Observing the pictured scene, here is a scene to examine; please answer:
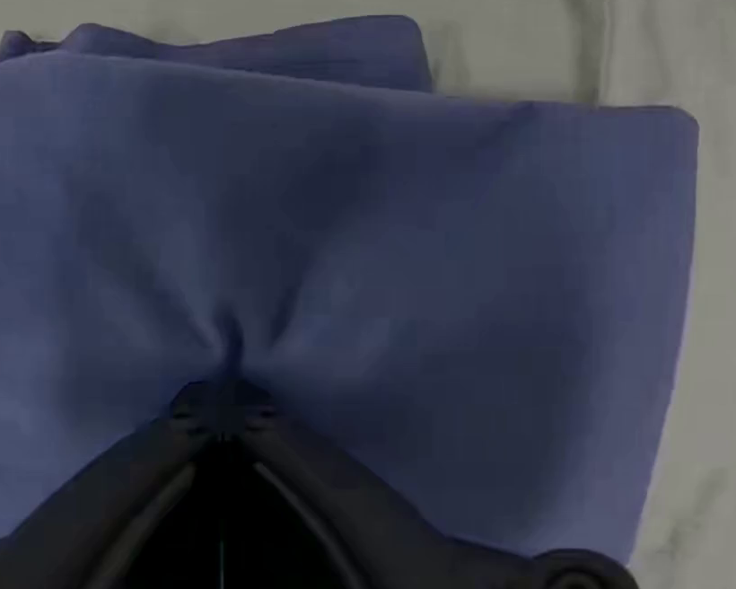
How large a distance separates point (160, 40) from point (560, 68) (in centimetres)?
13.9

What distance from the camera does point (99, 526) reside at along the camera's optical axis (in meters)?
0.06

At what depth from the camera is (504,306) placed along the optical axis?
0.431 ft

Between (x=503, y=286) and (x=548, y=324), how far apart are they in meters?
0.02

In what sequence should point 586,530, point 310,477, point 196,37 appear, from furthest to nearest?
point 196,37, point 586,530, point 310,477

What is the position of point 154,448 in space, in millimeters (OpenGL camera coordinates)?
(-34, -28, -81)

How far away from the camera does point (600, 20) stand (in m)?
0.14

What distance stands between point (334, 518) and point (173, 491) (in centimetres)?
2.5

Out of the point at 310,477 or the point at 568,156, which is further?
the point at 568,156

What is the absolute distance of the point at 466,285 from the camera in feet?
0.43

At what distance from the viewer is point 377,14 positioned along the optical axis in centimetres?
15.0

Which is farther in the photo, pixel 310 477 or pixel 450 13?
pixel 450 13

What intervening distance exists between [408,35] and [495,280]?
0.08m

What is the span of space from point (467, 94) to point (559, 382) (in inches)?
3.32

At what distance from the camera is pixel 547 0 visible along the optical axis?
146 millimetres

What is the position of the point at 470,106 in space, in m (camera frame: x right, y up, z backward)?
(0.031, 0.050, -0.136)

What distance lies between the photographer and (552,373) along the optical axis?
0.430 feet

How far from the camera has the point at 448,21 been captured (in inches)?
5.82

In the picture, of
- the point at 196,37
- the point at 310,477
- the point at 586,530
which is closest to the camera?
the point at 310,477

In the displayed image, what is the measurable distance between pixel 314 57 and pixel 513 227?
0.08 metres

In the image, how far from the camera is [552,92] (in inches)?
5.57

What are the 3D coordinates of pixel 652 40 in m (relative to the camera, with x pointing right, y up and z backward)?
(0.100, 0.073, -0.142)

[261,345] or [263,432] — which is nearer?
[263,432]
